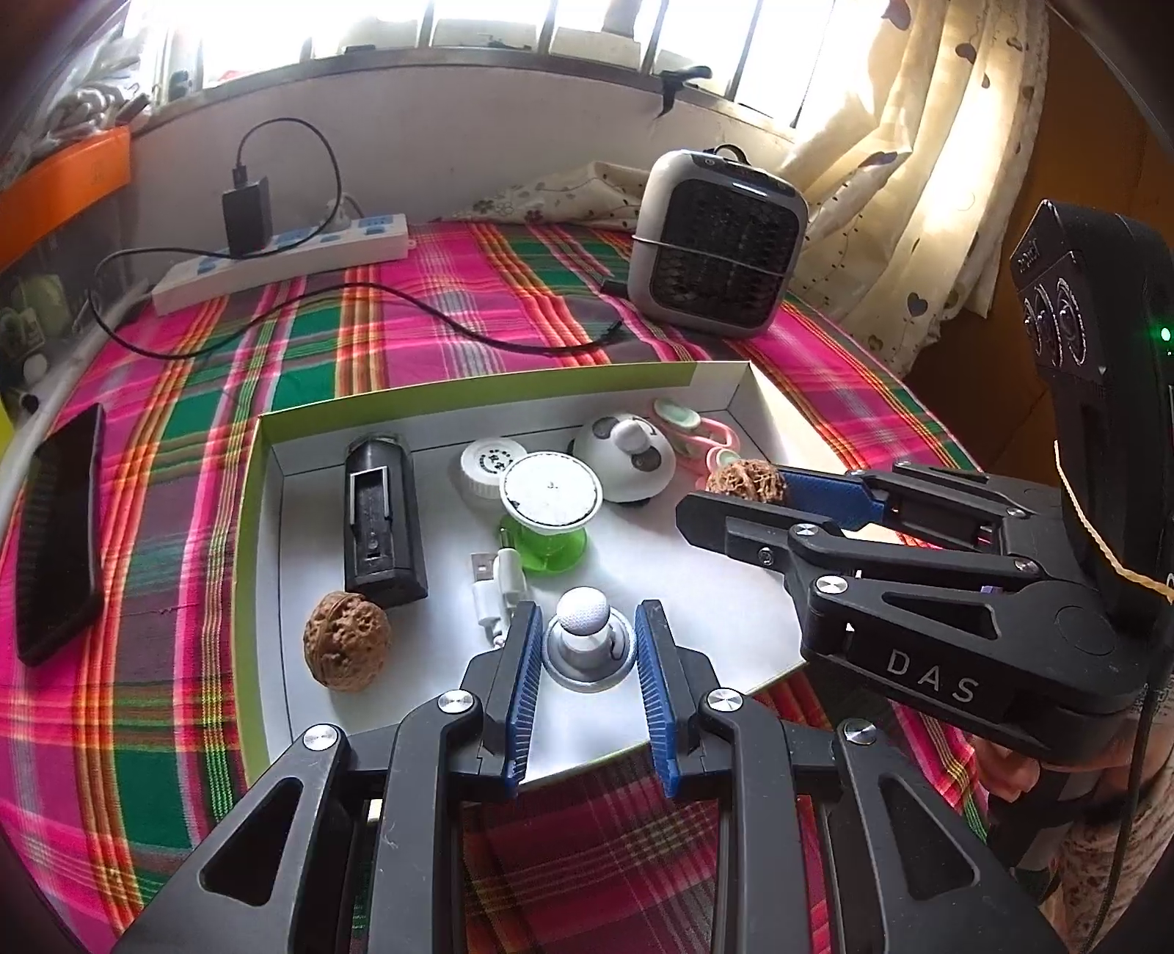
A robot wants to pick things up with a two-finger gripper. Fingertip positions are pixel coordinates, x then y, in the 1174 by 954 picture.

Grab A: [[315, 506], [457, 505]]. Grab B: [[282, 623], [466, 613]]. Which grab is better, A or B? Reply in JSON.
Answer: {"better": "A", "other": "blocked"}

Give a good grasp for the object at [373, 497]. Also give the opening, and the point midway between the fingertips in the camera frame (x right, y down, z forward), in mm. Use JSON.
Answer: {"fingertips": [[321, 556], [462, 561]], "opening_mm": 53, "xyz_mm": [-70, 21, 148]}

